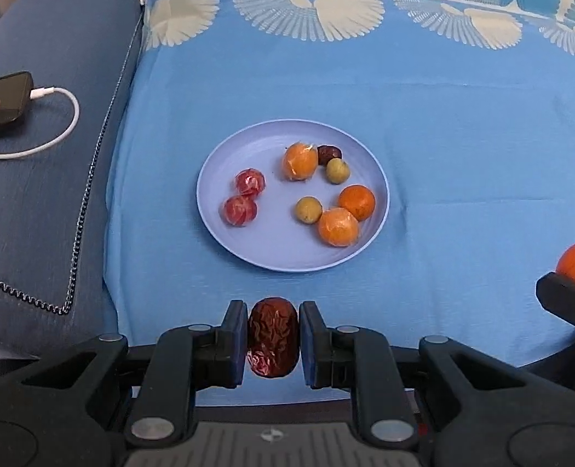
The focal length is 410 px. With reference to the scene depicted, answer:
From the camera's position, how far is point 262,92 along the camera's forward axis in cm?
52.5

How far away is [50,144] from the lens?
0.282 metres

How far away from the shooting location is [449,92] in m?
0.530

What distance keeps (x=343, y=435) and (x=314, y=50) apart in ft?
1.981

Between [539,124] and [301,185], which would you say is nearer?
[301,185]

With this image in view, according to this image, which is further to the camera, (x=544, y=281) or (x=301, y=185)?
(x=301, y=185)

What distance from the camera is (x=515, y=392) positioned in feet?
0.219

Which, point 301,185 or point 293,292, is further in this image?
point 301,185

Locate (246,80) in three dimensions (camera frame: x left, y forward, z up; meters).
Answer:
(0.056, 0.539, 0.214)

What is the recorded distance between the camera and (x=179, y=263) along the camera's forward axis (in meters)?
0.382

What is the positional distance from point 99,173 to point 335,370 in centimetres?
38.6

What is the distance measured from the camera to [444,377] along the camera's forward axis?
3.11 inches

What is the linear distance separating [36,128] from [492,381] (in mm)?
367

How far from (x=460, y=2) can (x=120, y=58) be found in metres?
0.647

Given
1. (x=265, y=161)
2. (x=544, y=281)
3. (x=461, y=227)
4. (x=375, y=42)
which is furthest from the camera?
(x=375, y=42)

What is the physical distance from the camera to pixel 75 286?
313mm

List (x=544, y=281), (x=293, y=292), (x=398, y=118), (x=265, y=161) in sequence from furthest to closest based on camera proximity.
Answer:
(x=398, y=118) > (x=265, y=161) > (x=293, y=292) > (x=544, y=281)

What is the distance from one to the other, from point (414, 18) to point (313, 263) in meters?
0.520

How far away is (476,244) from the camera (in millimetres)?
401

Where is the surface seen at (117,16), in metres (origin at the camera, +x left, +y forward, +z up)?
(0.242, 0.484, 0.307)

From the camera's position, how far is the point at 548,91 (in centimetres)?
54.4

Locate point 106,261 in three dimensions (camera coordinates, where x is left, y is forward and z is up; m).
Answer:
(0.172, 0.362, -0.029)

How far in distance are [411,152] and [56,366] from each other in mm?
457
